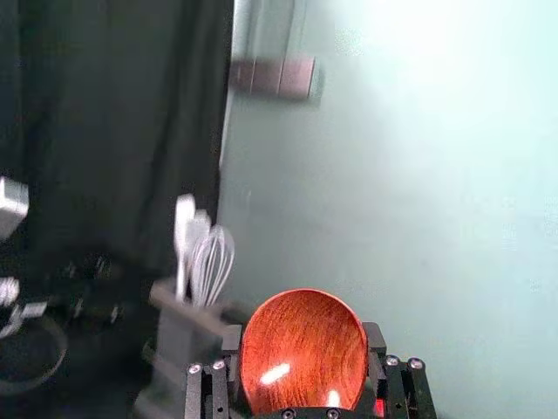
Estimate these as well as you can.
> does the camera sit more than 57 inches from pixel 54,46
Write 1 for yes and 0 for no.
0
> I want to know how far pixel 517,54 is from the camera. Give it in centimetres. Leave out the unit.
64.9
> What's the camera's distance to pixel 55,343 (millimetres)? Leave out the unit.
503
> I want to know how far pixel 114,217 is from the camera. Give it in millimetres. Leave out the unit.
909
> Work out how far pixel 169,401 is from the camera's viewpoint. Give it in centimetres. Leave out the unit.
42.4
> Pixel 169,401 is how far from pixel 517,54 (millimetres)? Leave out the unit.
828
